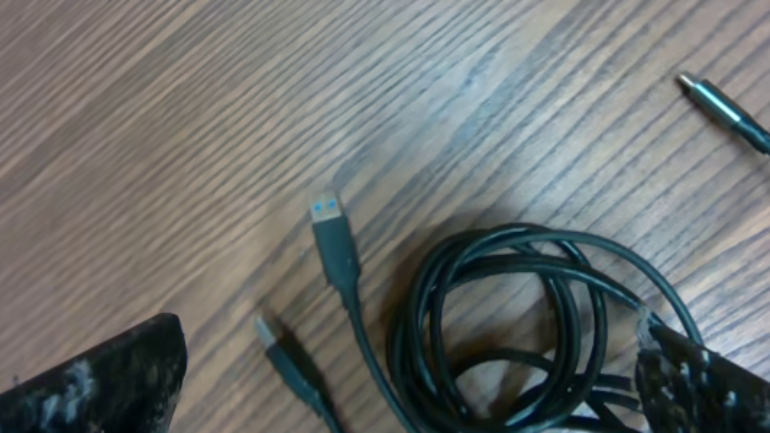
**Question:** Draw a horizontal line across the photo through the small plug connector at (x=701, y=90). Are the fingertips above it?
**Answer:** No.

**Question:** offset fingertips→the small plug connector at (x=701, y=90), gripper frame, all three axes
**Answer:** Move 0.112 metres to the right, 0.022 metres up and 0.110 metres forward.

